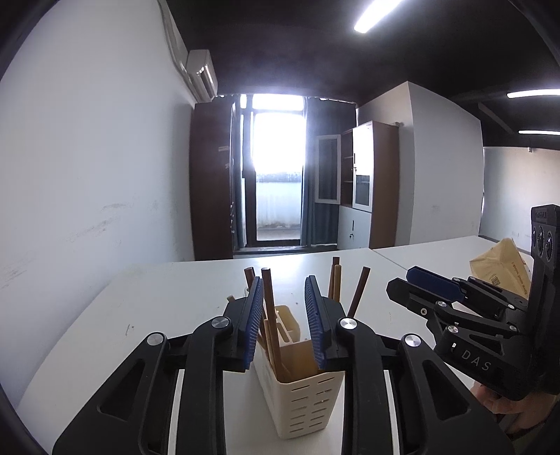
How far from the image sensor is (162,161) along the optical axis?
129.7cm

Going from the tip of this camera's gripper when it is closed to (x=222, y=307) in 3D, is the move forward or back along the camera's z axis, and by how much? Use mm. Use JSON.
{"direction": "forward", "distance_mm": 412}

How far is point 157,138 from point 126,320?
122.6 cm

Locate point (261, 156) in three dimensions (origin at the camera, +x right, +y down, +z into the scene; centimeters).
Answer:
(-33.3, -113.2, 311.7)

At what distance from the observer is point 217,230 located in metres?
2.213

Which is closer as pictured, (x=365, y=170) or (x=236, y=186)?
(x=365, y=170)

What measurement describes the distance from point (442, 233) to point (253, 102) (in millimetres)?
3267

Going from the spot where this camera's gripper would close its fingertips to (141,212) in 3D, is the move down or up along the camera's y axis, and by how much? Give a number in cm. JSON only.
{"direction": "up", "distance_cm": 14.3}

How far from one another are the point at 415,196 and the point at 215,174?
214.7 cm

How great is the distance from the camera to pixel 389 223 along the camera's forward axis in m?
2.313

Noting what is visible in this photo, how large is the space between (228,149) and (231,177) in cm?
30.1

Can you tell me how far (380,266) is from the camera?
799 mm

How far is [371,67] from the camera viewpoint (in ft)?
6.587

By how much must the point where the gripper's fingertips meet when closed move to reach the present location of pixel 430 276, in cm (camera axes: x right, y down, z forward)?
(12.1, 0.2, 1.4)

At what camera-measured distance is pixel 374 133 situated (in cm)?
206.7

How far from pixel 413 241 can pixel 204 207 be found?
7.619ft

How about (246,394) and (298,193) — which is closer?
(246,394)

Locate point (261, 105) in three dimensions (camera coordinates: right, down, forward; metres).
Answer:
(-0.351, -1.949, 2.905)

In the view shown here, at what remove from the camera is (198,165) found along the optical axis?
6.598 feet

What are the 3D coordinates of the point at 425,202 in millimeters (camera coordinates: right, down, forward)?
(1599, -322, 2038)

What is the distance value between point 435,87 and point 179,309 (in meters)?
3.547

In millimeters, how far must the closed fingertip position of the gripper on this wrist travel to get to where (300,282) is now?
580

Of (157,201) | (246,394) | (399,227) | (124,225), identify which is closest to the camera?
(246,394)

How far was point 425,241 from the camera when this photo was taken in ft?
7.030

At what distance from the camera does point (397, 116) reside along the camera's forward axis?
6.751 feet

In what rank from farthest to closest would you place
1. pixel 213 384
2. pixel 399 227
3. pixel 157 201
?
pixel 399 227 > pixel 157 201 > pixel 213 384

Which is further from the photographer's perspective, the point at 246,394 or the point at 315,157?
the point at 315,157
